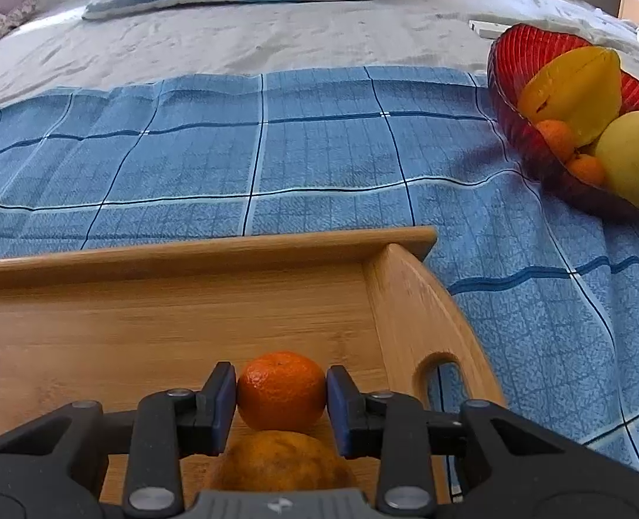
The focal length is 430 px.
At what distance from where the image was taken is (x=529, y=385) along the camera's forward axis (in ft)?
0.618

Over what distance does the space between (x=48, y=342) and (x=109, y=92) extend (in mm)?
326

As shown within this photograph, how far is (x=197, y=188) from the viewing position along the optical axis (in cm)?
30.0

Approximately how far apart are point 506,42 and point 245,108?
25.3 centimetres

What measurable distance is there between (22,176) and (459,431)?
0.377 metres

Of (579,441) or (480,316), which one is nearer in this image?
(579,441)

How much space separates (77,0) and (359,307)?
1.493m

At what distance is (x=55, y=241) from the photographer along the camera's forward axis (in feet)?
0.860

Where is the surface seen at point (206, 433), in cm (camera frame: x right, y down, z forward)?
(-2.5, 3.9, 9.0)

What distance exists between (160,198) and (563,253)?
276 mm

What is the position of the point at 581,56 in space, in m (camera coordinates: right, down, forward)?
(0.230, -0.174, 0.299)

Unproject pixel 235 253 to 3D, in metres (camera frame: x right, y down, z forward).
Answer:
(-0.045, -0.004, 0.230)

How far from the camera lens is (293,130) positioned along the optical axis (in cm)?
35.6

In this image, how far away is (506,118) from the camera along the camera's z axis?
0.316 metres

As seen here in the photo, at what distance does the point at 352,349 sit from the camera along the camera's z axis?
20.5cm

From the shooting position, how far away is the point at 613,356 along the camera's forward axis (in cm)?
19.3

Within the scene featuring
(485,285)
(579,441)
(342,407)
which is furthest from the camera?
(485,285)

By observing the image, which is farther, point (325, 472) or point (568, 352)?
point (568, 352)

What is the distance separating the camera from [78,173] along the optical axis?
31.3 cm

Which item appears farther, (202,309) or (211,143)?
(211,143)

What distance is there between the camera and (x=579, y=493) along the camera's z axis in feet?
0.171

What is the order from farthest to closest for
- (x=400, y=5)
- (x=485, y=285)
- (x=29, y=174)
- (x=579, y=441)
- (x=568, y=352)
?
(x=400, y=5), (x=29, y=174), (x=485, y=285), (x=568, y=352), (x=579, y=441)

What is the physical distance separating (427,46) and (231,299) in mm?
514
